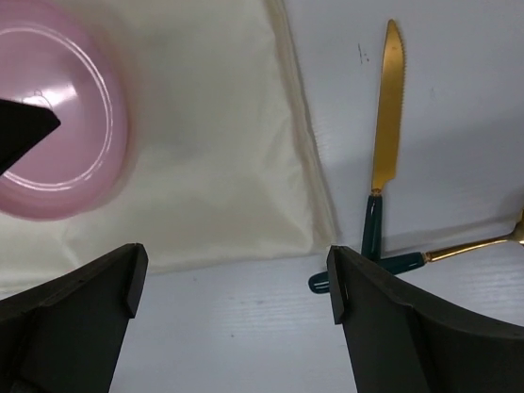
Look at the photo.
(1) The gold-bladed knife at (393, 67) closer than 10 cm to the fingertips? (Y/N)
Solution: N.
